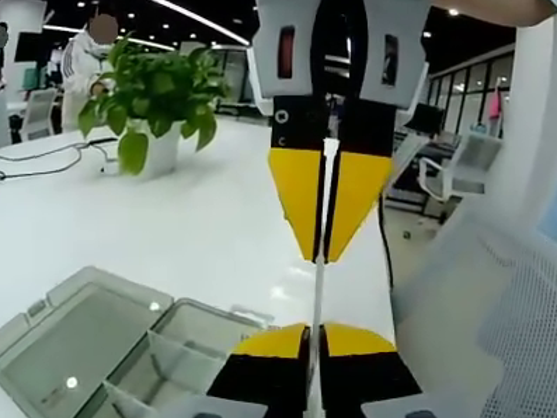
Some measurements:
Which is closer to where the photo was taken from, the point at (x=408, y=229) or the point at (x=198, y=379)?
Options: the point at (x=408, y=229) | the point at (x=198, y=379)
Answer: the point at (x=198, y=379)
How much distance separates the camera from the point at (x=547, y=255)?
Options: 16.6 centimeters | 27.7 centimeters
Answer: 16.6 centimeters
How far does the camera sit from the point at (x=469, y=286)?
Options: 44.5 centimeters | 24.2 centimeters | 81.9 centimeters | 150.7 centimeters
Answer: 24.2 centimeters
how far apart the point at (x=469, y=286) and the point at (x=472, y=164)
Options: 109.7 centimeters | 463.5 centimeters | 225.5 centimeters | 53.4 centimeters
Answer: 225.5 centimeters
